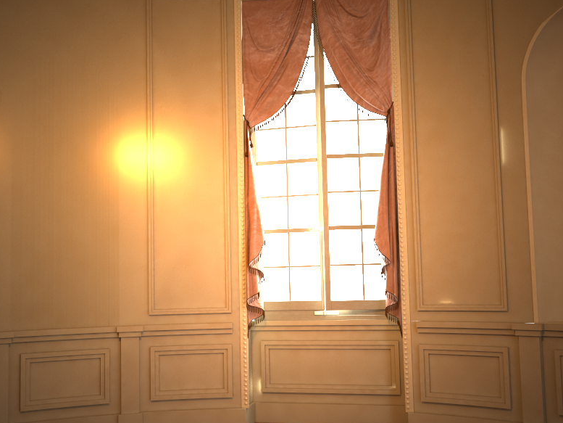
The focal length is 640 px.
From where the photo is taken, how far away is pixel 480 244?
4903 millimetres

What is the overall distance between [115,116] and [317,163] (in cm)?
179

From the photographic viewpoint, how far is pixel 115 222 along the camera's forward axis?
5.42 metres

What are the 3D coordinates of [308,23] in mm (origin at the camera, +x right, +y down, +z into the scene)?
(233, -1637, 5666)

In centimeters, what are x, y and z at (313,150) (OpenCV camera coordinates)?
(28, -54, 575)

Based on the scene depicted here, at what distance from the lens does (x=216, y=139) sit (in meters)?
5.64

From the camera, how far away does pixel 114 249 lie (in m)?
5.39

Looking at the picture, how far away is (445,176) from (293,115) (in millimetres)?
1523

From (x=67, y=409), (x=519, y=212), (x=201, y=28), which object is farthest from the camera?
(x=201, y=28)

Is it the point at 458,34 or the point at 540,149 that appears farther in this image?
the point at 458,34

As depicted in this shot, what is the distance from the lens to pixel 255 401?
565cm

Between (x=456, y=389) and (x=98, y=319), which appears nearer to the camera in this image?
(x=456, y=389)

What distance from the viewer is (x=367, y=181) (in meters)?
5.56

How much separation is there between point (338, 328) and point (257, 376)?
2.81ft

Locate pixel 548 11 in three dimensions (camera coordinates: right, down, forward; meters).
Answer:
(1.92, -1.44, 4.69)

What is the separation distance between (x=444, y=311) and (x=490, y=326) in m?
0.38

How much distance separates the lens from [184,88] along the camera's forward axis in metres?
5.66

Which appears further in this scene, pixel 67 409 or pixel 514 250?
pixel 67 409

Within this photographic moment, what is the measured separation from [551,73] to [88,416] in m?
4.51

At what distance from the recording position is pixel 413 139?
524 cm

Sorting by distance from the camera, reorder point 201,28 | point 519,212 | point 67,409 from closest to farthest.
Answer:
1. point 519,212
2. point 67,409
3. point 201,28

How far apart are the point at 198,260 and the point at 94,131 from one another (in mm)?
1395

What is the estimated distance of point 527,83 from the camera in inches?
189
